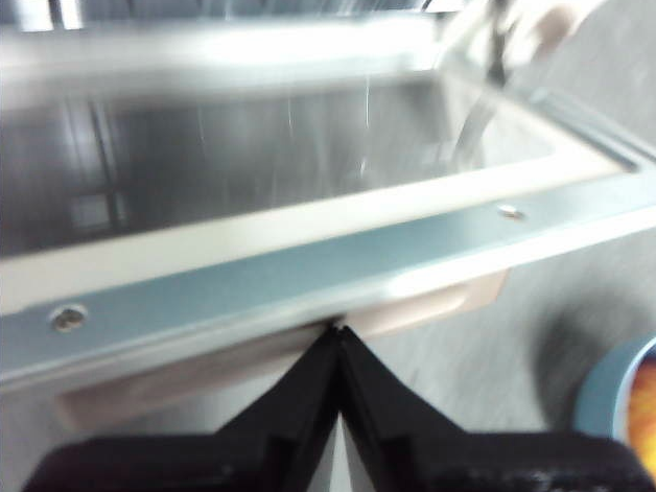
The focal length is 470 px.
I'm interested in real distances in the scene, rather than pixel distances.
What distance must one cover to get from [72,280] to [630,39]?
432 millimetres

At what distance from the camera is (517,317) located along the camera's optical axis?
289mm

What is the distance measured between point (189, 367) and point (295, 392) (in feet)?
0.163

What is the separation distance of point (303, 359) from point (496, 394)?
203 millimetres

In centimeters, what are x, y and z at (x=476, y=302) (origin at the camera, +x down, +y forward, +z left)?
(2.1, 17.9, -5.7)

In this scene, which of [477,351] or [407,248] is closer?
[407,248]

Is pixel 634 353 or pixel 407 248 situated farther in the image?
pixel 634 353

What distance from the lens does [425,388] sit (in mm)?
262

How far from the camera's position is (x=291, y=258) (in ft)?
0.437

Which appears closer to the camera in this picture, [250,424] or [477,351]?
[250,424]

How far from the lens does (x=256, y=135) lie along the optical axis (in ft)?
0.853

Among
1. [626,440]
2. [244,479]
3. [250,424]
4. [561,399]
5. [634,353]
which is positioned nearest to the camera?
[244,479]

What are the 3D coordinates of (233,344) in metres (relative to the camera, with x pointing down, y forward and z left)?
(0.025, 0.122, 0.024)

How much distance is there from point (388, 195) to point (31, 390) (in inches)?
4.55

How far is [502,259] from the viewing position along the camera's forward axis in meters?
0.142

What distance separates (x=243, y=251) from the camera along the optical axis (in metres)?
0.139

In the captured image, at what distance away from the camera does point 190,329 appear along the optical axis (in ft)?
0.375

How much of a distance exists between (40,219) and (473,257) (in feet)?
0.636

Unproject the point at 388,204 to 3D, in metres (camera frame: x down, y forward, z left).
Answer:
(-0.014, 0.161, -0.020)

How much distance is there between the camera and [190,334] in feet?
0.375

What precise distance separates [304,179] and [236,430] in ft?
0.622

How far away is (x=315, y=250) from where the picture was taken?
0.446ft

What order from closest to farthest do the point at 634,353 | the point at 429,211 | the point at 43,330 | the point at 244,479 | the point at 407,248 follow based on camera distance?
the point at 244,479 → the point at 43,330 → the point at 407,248 → the point at 429,211 → the point at 634,353
